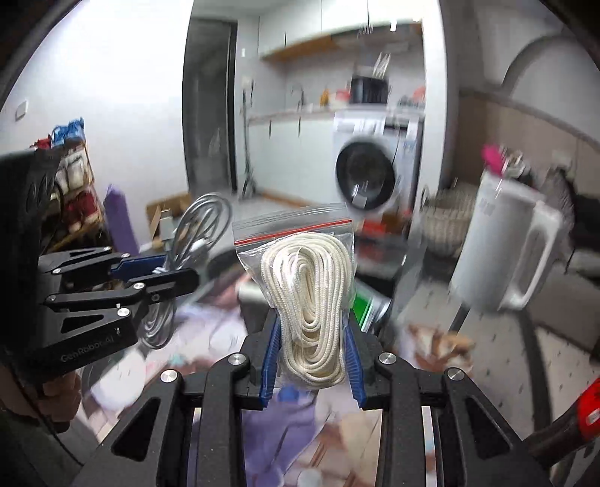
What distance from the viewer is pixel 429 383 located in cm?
6.5

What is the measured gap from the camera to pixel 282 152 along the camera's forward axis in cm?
194.9

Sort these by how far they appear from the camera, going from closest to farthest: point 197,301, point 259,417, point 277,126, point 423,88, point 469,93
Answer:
point 259,417, point 197,301, point 469,93, point 423,88, point 277,126

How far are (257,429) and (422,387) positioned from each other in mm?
200

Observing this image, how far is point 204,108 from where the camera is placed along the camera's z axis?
1.797 metres

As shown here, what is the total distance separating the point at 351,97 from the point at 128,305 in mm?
1742

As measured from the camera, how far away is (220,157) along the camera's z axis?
2.185 m

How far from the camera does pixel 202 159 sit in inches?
81.33

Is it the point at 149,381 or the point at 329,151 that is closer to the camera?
the point at 149,381

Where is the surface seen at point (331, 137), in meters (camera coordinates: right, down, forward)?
(0.154, -0.911, 1.540)

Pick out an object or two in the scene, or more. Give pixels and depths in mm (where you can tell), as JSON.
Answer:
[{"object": "bagged rope", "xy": [311, 300]}, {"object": "table", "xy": [210, 330], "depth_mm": 301}]

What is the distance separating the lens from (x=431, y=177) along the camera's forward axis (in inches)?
45.10

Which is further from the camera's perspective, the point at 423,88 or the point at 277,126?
the point at 277,126

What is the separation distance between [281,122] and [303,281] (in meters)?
2.130

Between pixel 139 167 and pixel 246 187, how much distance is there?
134.9 centimetres

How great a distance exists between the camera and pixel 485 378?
21.6 centimetres

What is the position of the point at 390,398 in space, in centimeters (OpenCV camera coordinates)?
(2.5, 4.3, 5.9)

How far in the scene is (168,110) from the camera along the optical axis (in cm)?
103.2
